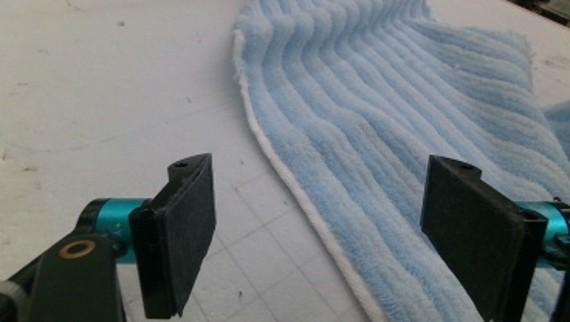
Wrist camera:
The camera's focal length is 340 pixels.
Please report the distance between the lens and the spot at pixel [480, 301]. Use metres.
0.076 metres or so.
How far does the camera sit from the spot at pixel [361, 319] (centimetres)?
12.6 centimetres from the camera.
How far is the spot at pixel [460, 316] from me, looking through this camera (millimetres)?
The camera is 134 millimetres from the spot at pixel [460, 316].
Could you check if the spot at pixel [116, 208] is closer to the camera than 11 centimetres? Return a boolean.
true
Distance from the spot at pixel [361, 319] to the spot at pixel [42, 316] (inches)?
About 4.2 inches.
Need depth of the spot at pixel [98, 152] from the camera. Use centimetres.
It's 15.9 centimetres away.
